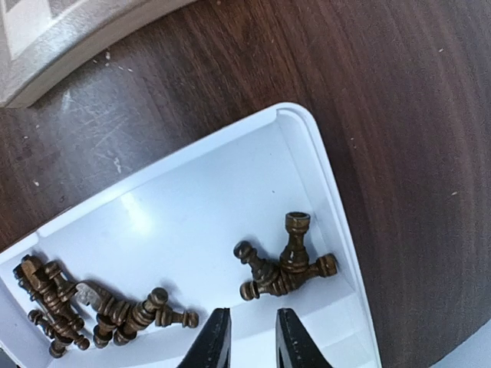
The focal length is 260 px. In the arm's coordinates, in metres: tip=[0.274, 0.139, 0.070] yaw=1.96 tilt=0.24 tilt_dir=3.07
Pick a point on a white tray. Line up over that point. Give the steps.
White tray: pixel (174, 218)
Where the gripper would land: (243, 261)
Error right in the picture ≈ -0.037 m
Error up in the picture ≈ 0.026 m
Picture right, in the arm's axes = (cos(yaw), sin(yaw)) = (cos(1.96), sin(1.96)) = (-0.379, 0.925)
Picture up, in the arm's axes = (-sin(yaw), cos(yaw)) = (-0.925, -0.379)
Move = error right × picture right + error up × picture up = -0.037 × (-0.379, 0.925) + 0.026 × (-0.925, -0.379) = (-0.010, -0.044) m
New position = tip + move = (0.274, 0.139) + (-0.010, -0.044) = (0.264, 0.095) m
Length of the move = √((-0.010)² + (-0.044)²) = 0.045 m
Lined up to begin with (within 0.02 m)? 0.045 ≥ 0.02, so no
